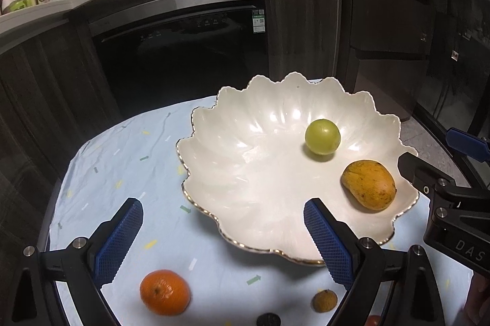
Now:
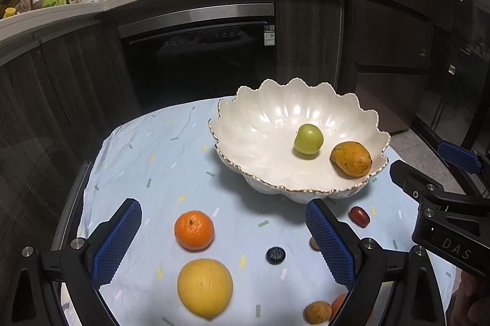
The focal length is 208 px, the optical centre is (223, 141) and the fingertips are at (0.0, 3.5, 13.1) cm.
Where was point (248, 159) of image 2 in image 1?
[231, 190]
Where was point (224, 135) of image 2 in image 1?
[200, 158]
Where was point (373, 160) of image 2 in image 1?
[397, 189]
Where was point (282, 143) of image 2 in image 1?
[280, 158]
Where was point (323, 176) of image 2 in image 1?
[333, 209]
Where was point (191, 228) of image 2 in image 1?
[158, 296]
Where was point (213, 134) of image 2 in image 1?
[182, 162]
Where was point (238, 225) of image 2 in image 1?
[221, 282]
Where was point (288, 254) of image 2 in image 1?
[284, 321]
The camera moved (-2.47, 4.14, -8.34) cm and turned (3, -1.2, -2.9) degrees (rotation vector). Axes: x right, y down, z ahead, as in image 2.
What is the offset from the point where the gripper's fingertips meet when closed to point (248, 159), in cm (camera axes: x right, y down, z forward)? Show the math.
Same point in image 1: (231, 190)
Lens distortion: small
Corrected for the turn = (231, 190) rotated by (-3, 1.2, 2.9) degrees = (233, 202)
Shift in y = 202 − 159 = 43 px
Pixels from centre = 202 − 141 = 61 px
Depth = (focal length × move down − pixels from centre × move ahead) / shift = (208 × 4.14 − 61 × (-8.34)) / 43 = (861.12 − (-508.74)) / 43 = 1369.86 / 43 = 31.9 cm
Right of the camera = (x − centre x) × depth / focal length = (248 − 223) × 31.9 / 208 = 3.8 cm
Down from the camera = (y − centre y) × depth / focal length = (159 − 141) × 31.9 / 208 = 2.8 cm
From the fingertips = (right, down, depth) − fingertips = (3.8, 2.8, 31.9) − (0.0, 3.5, 13.1) = (3.8, -0.7, 18.8) cm
Between the fingers? no
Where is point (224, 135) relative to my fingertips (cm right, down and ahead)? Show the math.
Same point in image 1: (200, 158)
Lens distortion: small
Corrected for the turn = (200, 158) rotated by (-3, 1.2, 2.9) degrees = (203, 168)
Shift in y = 168 − 135 = 33 px
Pixels from centre = 168 − 141 = 27 px
Depth = (focal length × move down − pixels from centre × move ahead) / shift = (208 × 4.14 − 27 × (-8.34)) / 33 = (861.12 − (-225.18)) / 33 = 1086.3 / 33 = 32.9 cm
Right of the camera = (x − centre x) × depth / focal length = (224 − 223) × 32.9 / 208 = 0.2 cm
Down from the camera = (y − centre y) × depth / focal length = (135 − 141) × 32.9 / 208 = -0.9 cm
From the fingertips = (right, down, depth) − fingertips = (0.2, -0.9, 32.9) − (0.0, 3.5, 13.1) = (0.2, -4.4, 19.8) cm
Between the fingers? no
